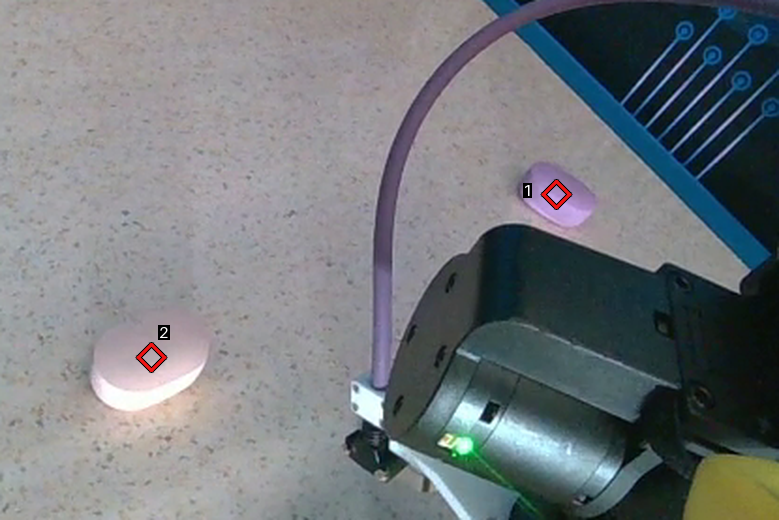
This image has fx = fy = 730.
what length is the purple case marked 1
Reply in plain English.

I'd guess 2.3 inches.

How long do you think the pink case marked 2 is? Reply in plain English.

close to 2.4 inches

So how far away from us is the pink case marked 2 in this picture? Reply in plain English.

13.8 inches from the camera.

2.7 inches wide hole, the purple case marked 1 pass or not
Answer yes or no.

Yes.

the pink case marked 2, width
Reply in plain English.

Just about 1.6 inches.

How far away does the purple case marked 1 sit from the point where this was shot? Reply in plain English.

Estimated at 22.2 inches.

